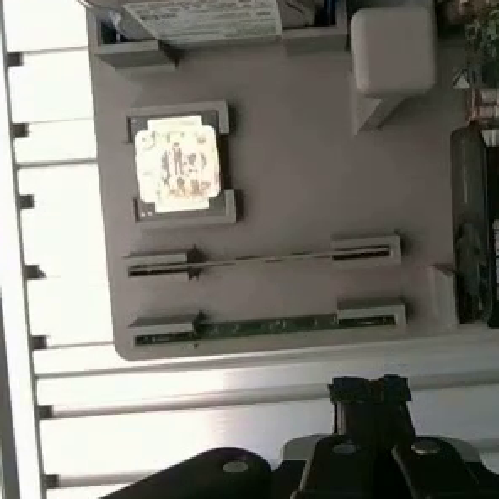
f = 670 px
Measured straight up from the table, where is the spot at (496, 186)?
7.4 centimetres
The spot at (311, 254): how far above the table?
2.5 centimetres
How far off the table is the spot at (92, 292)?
0.0 centimetres
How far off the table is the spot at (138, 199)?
1.7 centimetres
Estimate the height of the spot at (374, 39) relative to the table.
13.4 centimetres
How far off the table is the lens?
35.1 centimetres
